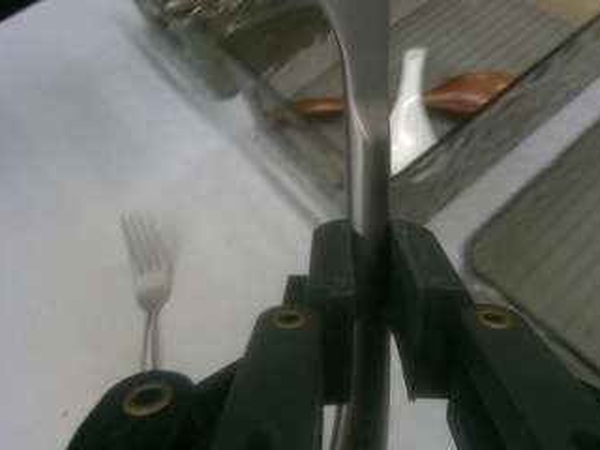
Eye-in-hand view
quick q: pixel (415, 270) under 4.8 inches from the cam?

Yes.

how far is it the table knife at pixel (364, 113) to pixel (565, 184)

8.5 inches.

Is the table knife at pixel (364, 113) nearer to the camera than pixel (480, 152), or the other way round?

The table knife at pixel (364, 113).

In this photo, does pixel (250, 128) lie less than 7.3 inches from the point the shot was taken from?

No.

Depth-wise, how much farther is pixel (257, 179) than pixel (167, 366)?

1.9 inches.

Find which of pixel (372, 207) and pixel (565, 184) lies farther from the camera.

Pixel (565, 184).

Measure the straight-line distance from pixel (257, 179) to pixel (480, 152).

5.8 inches.

